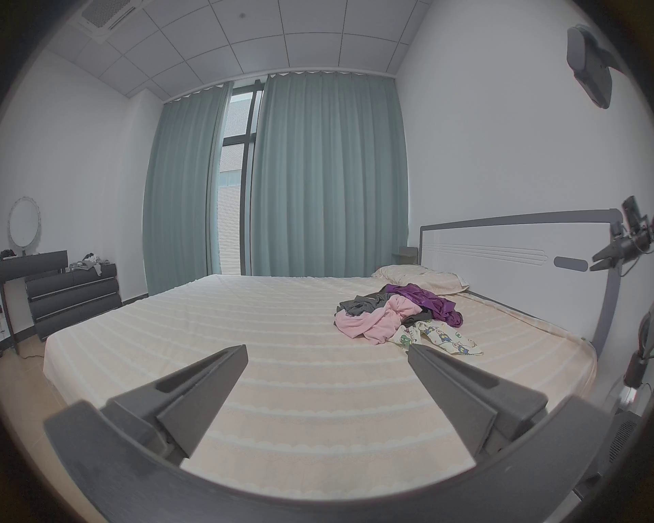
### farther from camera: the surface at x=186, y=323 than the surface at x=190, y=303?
no

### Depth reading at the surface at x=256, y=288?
~1107 mm

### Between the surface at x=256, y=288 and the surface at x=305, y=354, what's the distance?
~768 mm

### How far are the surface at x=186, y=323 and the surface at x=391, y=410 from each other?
~740 mm

